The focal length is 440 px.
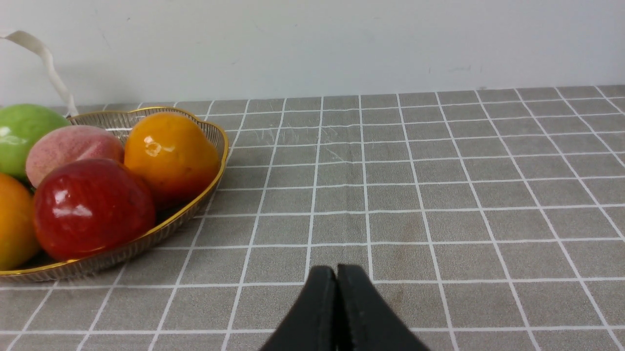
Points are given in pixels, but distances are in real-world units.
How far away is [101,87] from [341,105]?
305 mm

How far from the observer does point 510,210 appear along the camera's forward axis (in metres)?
0.36

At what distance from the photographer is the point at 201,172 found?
0.37 meters

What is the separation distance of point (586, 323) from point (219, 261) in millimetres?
247

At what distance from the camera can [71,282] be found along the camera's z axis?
0.32 metres

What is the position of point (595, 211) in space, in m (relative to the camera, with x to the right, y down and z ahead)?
(0.218, 0.022, 0.354)

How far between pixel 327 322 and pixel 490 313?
0.751 feet

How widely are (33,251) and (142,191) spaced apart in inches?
3.71

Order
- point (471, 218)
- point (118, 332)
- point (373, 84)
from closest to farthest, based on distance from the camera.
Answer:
1. point (118, 332)
2. point (471, 218)
3. point (373, 84)

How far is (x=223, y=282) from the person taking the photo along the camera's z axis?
0.32 m

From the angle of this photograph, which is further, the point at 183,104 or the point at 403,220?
the point at 183,104

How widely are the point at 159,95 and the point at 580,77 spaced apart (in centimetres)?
51.7

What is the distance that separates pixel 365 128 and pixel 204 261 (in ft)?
0.78

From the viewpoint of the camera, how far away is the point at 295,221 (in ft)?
1.19

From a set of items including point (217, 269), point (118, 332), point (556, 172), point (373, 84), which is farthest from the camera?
point (373, 84)

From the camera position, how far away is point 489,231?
34.1 centimetres

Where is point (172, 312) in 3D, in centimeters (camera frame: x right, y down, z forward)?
(-9.9, 8.6, 29.5)

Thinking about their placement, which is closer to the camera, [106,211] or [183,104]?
[106,211]

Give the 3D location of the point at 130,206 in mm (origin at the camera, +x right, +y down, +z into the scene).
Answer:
(-132, 16, 305)

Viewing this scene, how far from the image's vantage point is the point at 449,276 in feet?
1.01

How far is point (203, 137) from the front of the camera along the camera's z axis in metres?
0.38

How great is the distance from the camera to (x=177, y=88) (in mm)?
559

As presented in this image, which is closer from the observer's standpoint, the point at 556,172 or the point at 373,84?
the point at 556,172
